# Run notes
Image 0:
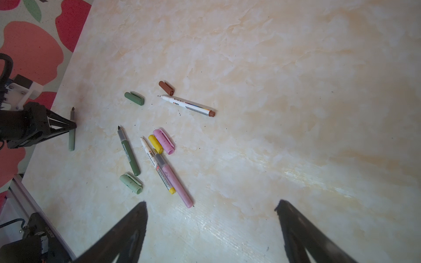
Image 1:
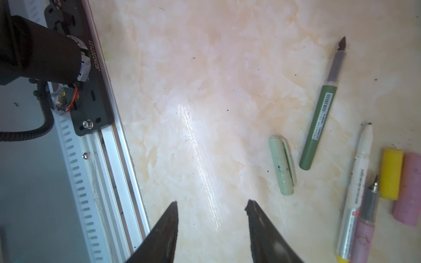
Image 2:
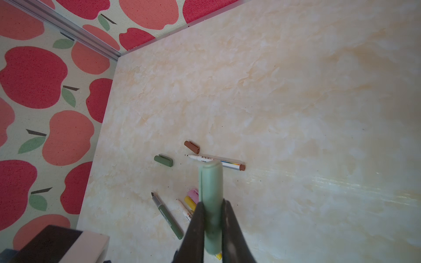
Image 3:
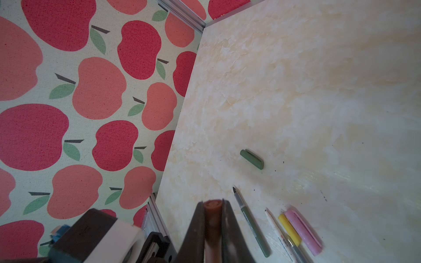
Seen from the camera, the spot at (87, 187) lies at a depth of 52 cm.
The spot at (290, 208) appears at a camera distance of 24 cm.
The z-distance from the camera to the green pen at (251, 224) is 28 cm.
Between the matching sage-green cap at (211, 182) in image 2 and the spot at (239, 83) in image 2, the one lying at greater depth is the spot at (239, 83) in image 2.
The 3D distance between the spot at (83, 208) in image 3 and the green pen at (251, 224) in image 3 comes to 60 cm.
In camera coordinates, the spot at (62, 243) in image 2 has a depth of 10 cm.
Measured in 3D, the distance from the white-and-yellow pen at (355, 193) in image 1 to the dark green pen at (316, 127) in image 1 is 7 cm.
